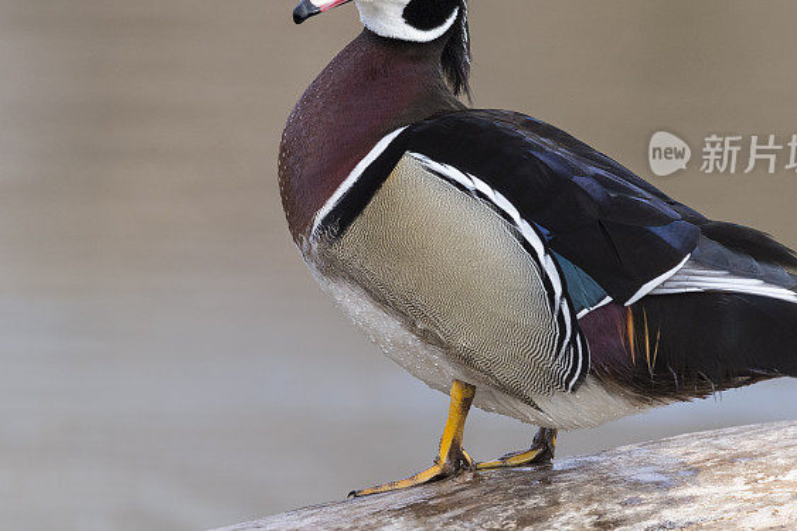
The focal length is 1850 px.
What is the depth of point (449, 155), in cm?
104.8
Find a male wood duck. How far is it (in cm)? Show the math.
Position in the image: (517, 223)
Edges: (296, 19), (732, 387)
Apparent size = √((732 - 296)² + (387 - 19)²) = 571 px
Real size ≈ 32.0 cm
Distance from the camera = focal length × real size / apparent size = 1850 × 32.0 / 571 = 103.7 cm
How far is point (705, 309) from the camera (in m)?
1.006
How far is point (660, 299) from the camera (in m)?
1.014
